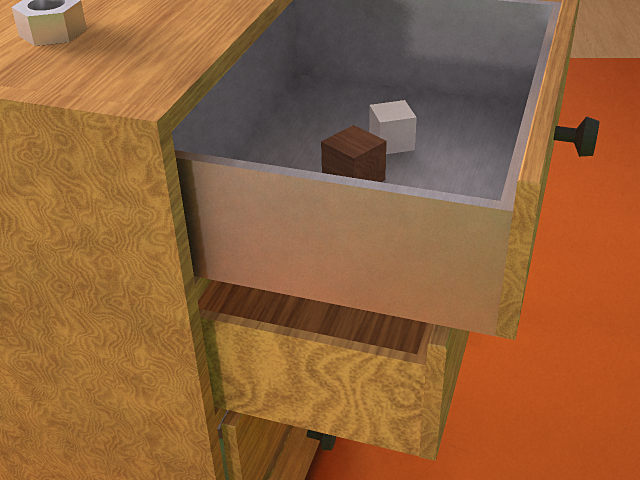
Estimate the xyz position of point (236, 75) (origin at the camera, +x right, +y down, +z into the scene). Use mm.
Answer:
(-65, -127, 637)

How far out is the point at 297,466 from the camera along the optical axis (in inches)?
33.08

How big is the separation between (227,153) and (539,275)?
652mm

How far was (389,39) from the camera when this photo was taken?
2.384ft

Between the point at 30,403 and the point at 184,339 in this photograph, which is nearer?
the point at 184,339

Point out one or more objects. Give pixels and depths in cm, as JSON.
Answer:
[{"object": "block", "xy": [393, 125], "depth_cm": 64.4}]

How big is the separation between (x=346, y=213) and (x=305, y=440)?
1.441 feet

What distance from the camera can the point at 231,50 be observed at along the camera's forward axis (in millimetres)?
532

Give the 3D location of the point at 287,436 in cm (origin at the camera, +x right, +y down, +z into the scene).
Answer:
(-3.1, 18.8, 78.6)

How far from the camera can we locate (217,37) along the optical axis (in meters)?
0.540

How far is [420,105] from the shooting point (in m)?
0.722

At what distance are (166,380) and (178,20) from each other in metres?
0.252

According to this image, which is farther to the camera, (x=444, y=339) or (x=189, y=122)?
(x=189, y=122)

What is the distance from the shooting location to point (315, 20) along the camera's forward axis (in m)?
0.738

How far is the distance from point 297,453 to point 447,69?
0.404 metres

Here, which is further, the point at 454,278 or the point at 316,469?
the point at 316,469

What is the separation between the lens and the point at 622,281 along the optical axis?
1.146 meters

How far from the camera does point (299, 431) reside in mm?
823
